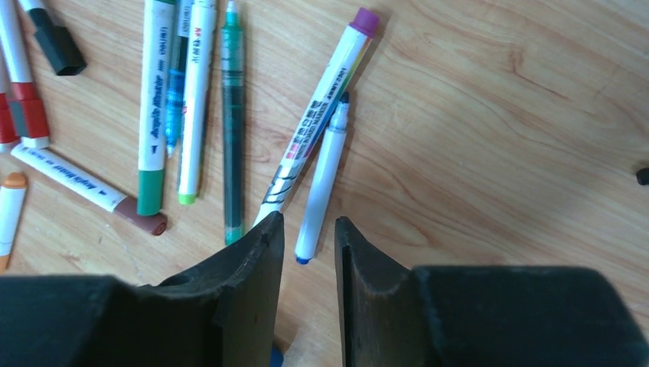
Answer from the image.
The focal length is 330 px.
Still short of the purple cap seen at 366,21 after the jaws advance 80 mm straight ahead? no
how far is the hand from the black cap seen at 53,34 at the finger tips It's 168 mm.
